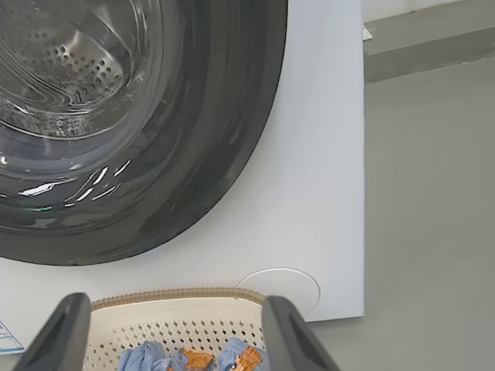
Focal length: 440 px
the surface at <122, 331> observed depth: 0.547m
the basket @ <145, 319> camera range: 0.542m
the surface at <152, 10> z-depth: 0.387m
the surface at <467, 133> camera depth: 0.938m
